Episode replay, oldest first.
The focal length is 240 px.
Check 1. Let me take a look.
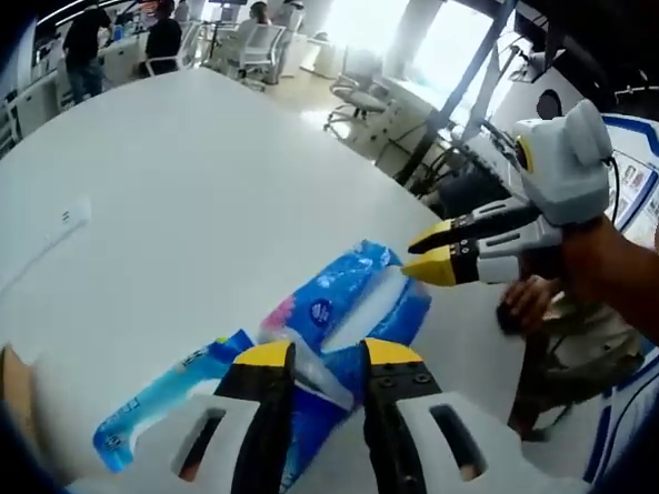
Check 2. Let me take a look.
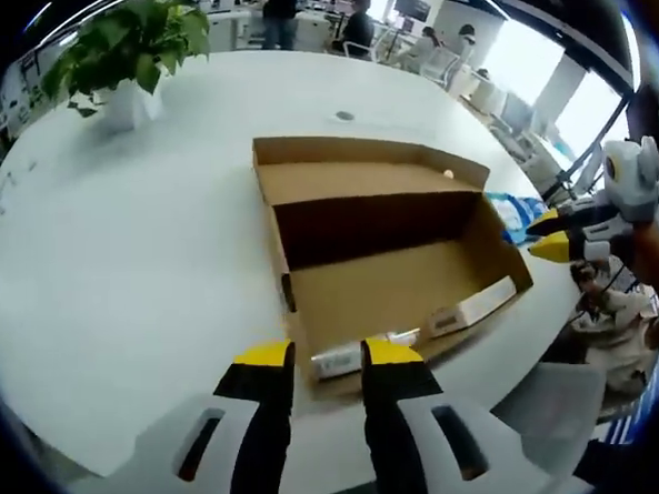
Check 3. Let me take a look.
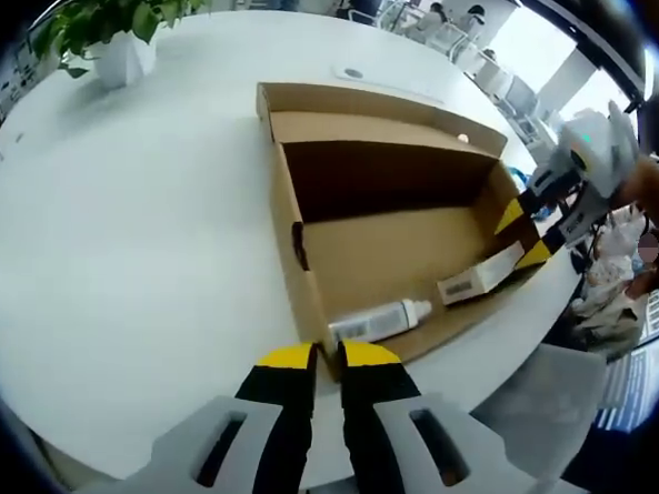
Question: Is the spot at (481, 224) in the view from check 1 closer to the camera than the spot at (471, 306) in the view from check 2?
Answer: yes

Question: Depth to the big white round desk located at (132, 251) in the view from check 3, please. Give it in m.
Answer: 0.168

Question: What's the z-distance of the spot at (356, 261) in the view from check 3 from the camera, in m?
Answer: 0.219

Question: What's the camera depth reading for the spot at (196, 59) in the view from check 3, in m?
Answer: 0.298

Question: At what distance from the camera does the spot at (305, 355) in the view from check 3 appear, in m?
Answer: 0.093

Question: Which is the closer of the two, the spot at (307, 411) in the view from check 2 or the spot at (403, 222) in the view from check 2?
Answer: spot at (307, 411) in the view from check 2

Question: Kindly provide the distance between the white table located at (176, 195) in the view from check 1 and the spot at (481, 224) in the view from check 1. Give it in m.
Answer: 0.327

